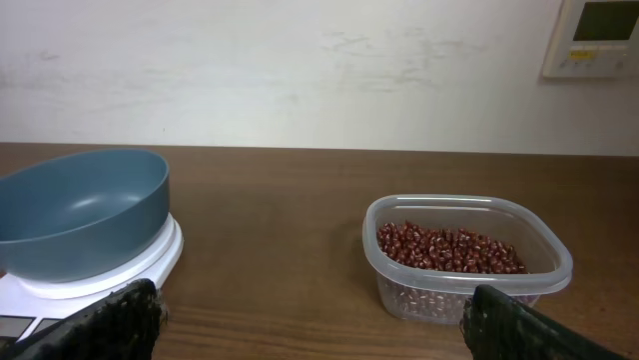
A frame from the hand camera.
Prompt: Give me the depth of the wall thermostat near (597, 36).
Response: Roughly 0.498 meters

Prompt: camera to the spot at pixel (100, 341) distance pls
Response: Roughly 0.070 meters

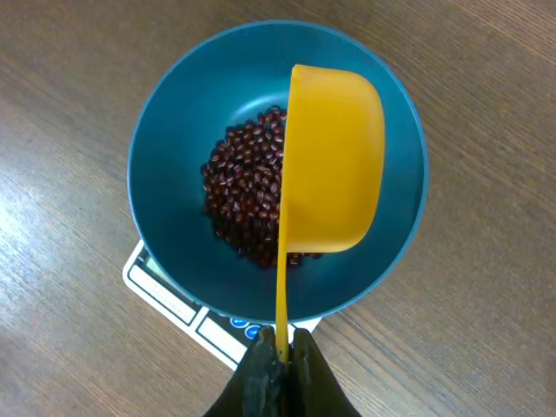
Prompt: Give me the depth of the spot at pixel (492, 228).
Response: Roughly 0.285 meters

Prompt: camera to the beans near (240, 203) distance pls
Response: Roughly 0.268 meters

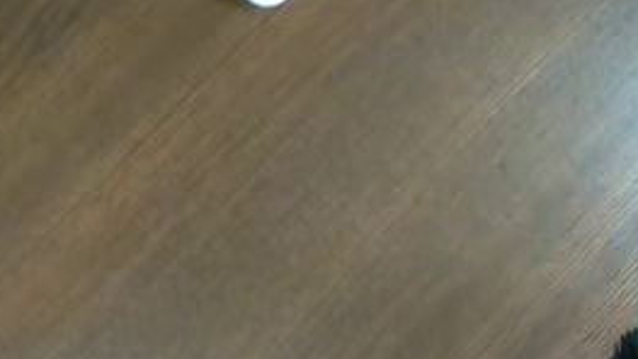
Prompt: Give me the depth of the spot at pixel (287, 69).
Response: Roughly 0.358 meters

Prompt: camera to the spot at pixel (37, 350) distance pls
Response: Roughly 0.354 meters

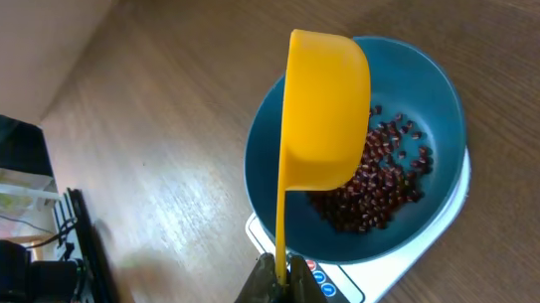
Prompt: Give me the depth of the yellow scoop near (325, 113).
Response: Roughly 0.109 meters

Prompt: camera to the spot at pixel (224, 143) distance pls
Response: Roughly 0.450 meters

